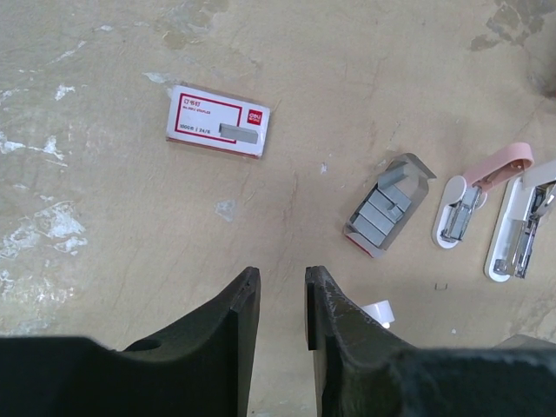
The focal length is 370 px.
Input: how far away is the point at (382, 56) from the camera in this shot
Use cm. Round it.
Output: 31
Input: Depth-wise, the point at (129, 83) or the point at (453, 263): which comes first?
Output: point at (129, 83)
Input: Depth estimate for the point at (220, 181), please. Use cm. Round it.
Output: 29
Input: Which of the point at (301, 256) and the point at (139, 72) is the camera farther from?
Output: point at (301, 256)
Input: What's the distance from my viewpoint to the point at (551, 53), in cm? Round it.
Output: 35
